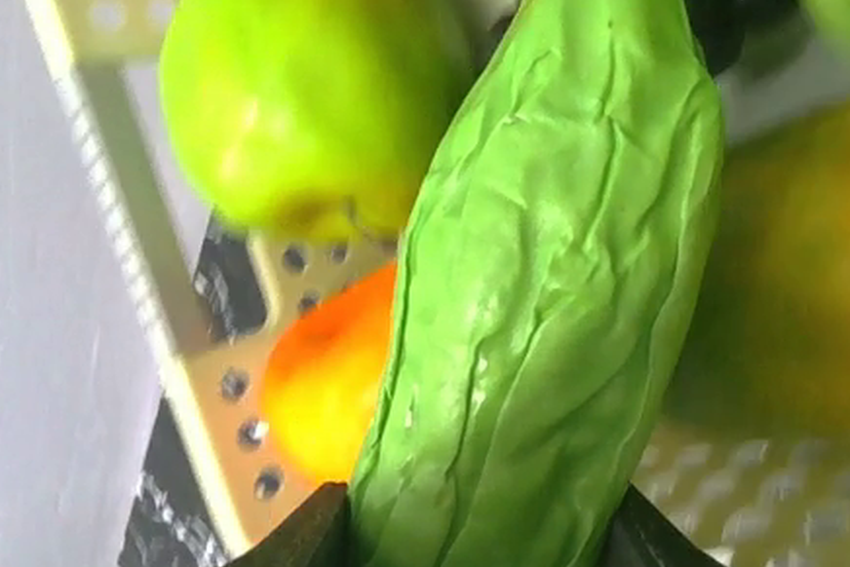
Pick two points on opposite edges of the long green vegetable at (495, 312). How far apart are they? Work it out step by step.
Real size: about 4.1 cm
Endpoints: (396, 288), (676, 356)
Apparent size = sqrt((676 - 396)^2 + (356 - 288)^2) = 288 px
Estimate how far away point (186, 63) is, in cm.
19.0
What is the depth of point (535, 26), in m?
0.108
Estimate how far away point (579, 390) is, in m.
0.111
